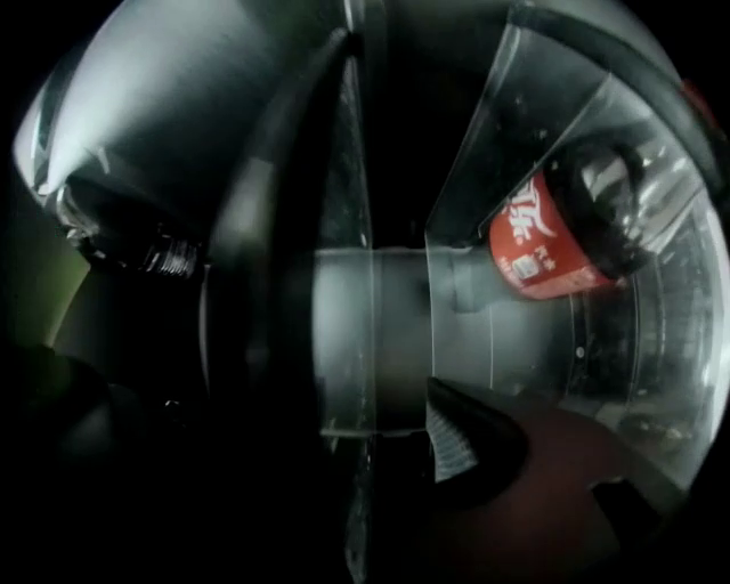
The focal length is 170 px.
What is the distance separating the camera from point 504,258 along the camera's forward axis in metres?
0.076

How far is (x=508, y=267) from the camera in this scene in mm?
76

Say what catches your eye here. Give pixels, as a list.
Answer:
- red-labelled cola bottle [549, 245]
- clear shelf [356, 343]
